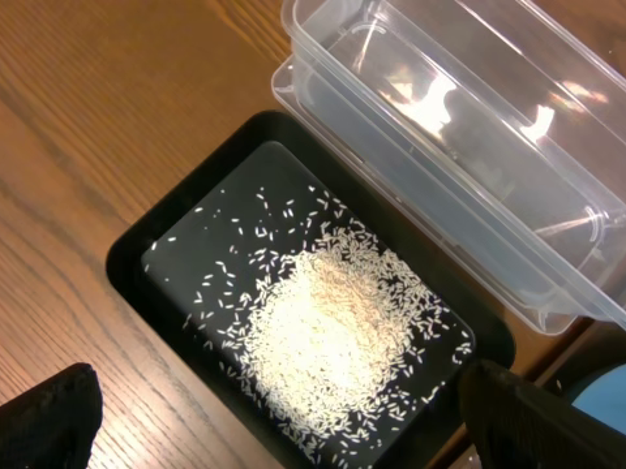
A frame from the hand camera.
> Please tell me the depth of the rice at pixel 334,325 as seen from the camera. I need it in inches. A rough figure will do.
about 14 inches
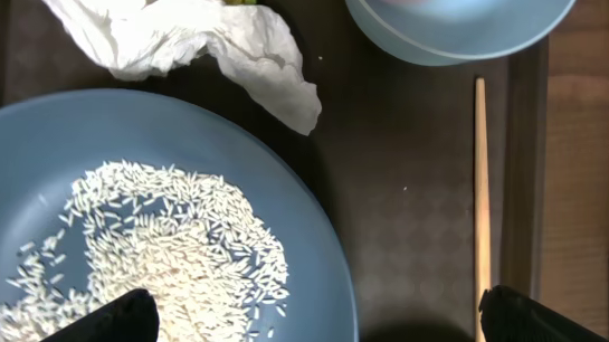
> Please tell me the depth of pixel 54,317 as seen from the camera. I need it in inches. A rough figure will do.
about 7 inches
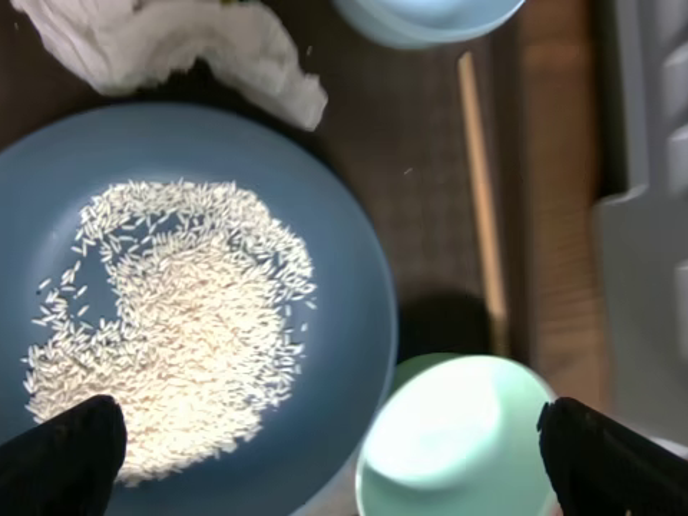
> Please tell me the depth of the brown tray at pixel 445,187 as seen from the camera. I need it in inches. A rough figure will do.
about 11 inches
